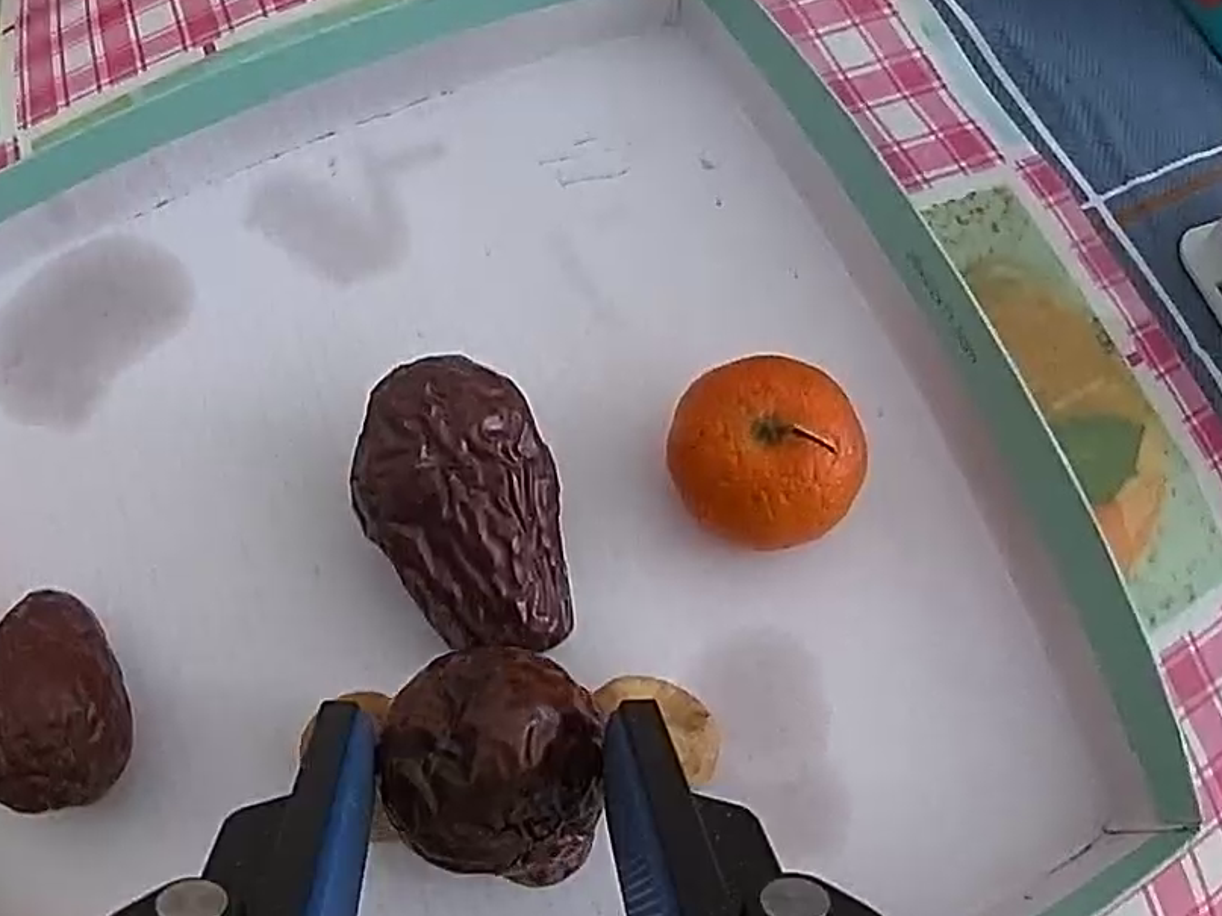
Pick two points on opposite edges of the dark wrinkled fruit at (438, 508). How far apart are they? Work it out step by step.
Physical size ~ 3.5 cm
Endpoints: (359, 518), (557, 495)
Size in the image = sqrt((557 - 359)**2 + (518 - 495)**2) = 199 px
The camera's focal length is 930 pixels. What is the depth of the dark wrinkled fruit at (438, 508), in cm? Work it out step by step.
Depth = focal length * physical size / size in the image = 930 * 3.5 / 199 = 16.4 cm
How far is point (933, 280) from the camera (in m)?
0.166
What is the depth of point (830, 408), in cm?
15.2
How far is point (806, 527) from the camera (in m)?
0.155
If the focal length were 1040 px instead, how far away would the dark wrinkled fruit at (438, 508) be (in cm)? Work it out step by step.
Depth = focal length * physical size / size in the image = 1040 * 3.5 / 199 = 18.3 cm
